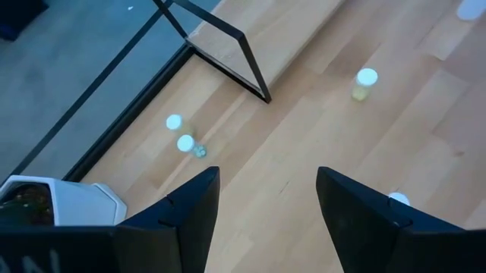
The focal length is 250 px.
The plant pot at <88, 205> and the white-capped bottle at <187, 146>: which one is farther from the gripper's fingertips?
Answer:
plant pot
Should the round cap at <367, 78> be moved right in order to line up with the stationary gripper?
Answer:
No
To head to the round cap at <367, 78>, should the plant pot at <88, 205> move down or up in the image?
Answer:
up
